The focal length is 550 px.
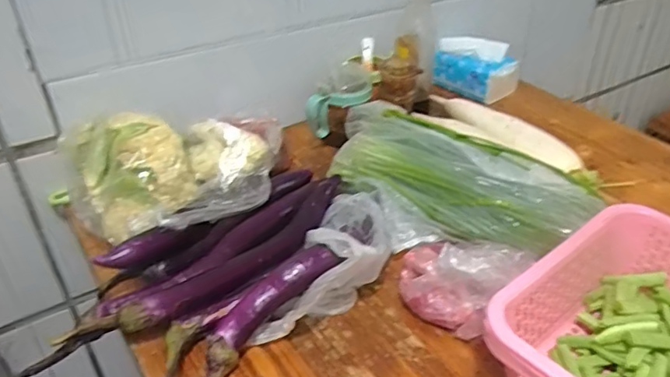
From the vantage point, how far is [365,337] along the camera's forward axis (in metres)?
0.527

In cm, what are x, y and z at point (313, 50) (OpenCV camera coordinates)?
(-3.3, -21.9, 87.1)

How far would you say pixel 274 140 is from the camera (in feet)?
2.167

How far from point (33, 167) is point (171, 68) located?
0.690 ft

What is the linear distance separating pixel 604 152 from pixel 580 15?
20.73 inches

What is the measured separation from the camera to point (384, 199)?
0.615 m

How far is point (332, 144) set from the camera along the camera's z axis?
0.791 m

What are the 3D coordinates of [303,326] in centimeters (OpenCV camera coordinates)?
(-3.0, 13.5, 53.8)

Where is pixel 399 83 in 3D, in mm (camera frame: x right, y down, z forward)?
(91, -146, 759)

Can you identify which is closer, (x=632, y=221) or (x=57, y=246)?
(x=632, y=221)

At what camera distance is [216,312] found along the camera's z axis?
0.525 meters

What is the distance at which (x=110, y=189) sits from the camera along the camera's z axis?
602mm

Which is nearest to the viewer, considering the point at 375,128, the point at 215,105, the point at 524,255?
the point at 524,255

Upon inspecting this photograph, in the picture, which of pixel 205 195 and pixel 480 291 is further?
pixel 205 195

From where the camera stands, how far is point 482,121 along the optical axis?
77.6 cm

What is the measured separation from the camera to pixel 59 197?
71.0 cm

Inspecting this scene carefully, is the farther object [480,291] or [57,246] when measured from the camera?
[57,246]

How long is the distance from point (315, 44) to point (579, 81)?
749mm

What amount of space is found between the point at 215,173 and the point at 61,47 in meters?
0.603

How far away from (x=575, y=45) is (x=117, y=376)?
3.774 ft

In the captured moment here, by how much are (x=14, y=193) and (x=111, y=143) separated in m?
0.176

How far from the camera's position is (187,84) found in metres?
0.812

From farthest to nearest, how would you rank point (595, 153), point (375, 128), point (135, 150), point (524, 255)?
point (595, 153) → point (375, 128) → point (135, 150) → point (524, 255)
